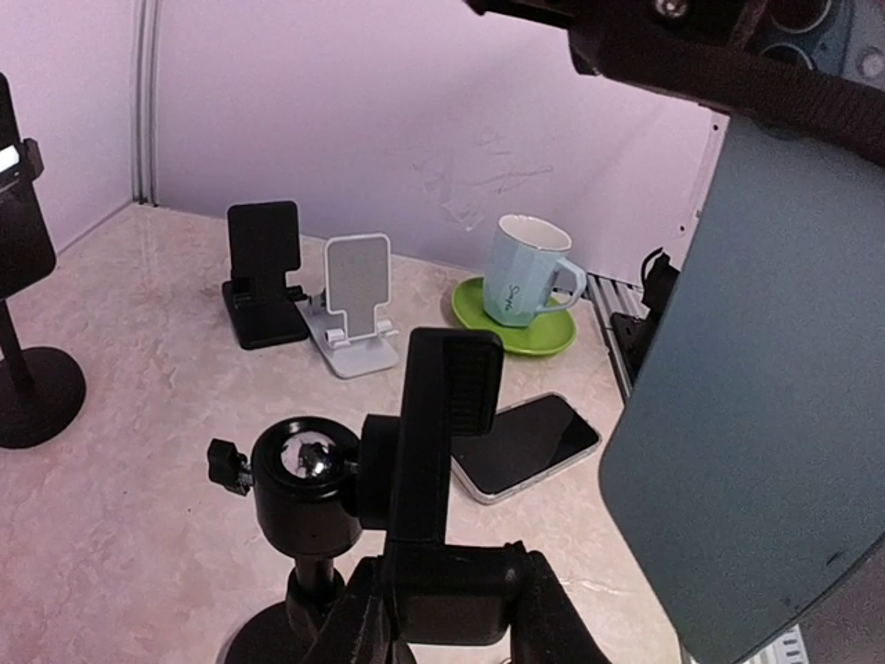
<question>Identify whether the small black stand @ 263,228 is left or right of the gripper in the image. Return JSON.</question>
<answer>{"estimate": "left"}</answer>
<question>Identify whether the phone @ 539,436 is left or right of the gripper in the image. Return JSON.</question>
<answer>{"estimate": "right"}</answer>
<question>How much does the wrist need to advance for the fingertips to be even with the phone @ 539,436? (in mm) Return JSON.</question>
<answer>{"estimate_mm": 275}</answer>
